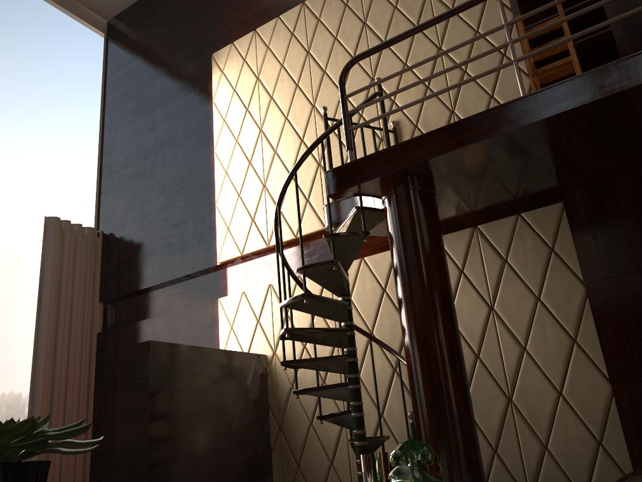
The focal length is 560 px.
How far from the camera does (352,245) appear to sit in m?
3.52

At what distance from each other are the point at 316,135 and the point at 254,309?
1605 mm

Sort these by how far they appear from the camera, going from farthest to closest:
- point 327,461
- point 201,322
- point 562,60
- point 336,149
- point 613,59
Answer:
point 201,322, point 336,149, point 327,461, point 613,59, point 562,60

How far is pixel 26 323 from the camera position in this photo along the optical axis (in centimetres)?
612

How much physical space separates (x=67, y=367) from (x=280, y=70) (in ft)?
11.8

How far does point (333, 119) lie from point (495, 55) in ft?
4.21

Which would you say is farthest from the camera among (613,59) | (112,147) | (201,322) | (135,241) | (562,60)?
(112,147)

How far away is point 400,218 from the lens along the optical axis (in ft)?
10.5

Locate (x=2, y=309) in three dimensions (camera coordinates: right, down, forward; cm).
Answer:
(-336, 73, 594)

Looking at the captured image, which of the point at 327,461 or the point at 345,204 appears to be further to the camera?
the point at 327,461

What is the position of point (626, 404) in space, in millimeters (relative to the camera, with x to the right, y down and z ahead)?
(1722, 922, 3180)

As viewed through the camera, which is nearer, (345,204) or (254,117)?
(345,204)

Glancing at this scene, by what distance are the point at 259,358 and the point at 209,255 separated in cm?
125

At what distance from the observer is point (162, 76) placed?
648 cm

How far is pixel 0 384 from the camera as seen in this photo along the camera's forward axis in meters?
5.72

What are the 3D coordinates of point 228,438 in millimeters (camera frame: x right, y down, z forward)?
(-662, 1417, 4048)

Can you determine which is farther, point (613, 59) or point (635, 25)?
point (613, 59)

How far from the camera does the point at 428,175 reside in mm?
3250

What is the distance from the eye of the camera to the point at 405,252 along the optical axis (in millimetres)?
3118

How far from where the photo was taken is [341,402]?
4.17 m

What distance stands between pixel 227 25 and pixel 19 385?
14.4 feet

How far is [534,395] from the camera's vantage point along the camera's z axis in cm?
346

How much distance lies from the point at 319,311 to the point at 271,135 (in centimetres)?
225
